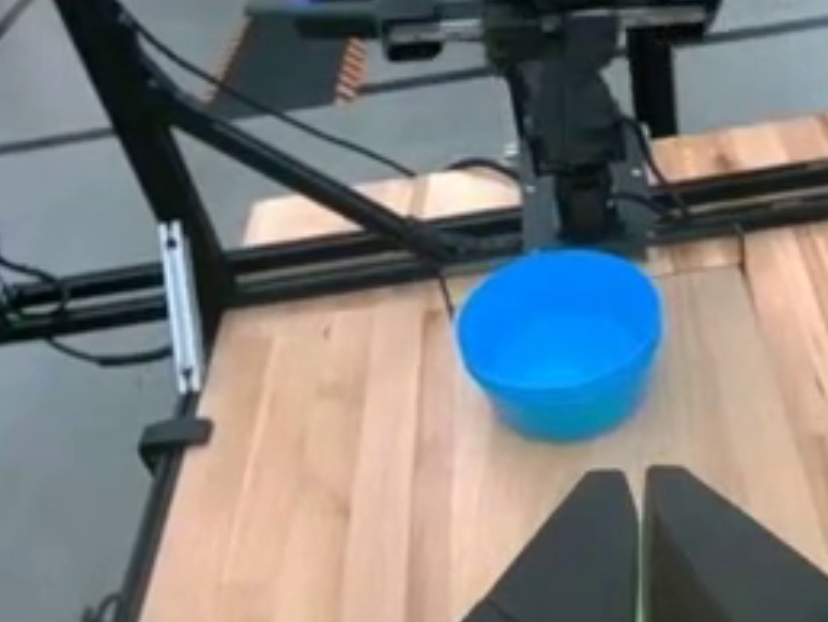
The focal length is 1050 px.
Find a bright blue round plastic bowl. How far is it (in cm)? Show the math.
Location: (560, 325)
Opposite edges: (460, 346), (656, 346)
Apparent size = 656 - 460 = 196 px
True size: about 11.5 cm
Distance from the camera = focal length * true size / apparent size = 1050 * 11.5 / 196 = 61.6 cm
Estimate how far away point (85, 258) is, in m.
2.577
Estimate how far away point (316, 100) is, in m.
3.021
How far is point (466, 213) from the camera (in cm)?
101.8
